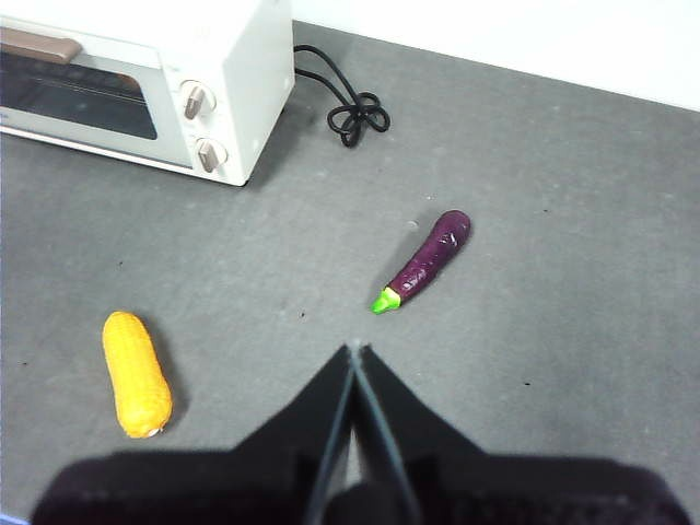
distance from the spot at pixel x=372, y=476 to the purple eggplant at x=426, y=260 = 45.4 cm
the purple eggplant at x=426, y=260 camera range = 54.7 cm
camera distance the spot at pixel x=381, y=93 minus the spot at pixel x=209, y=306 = 21.9 cm
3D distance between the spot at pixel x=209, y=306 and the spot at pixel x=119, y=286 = 10.3 cm
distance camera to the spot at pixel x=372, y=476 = 10.1 cm
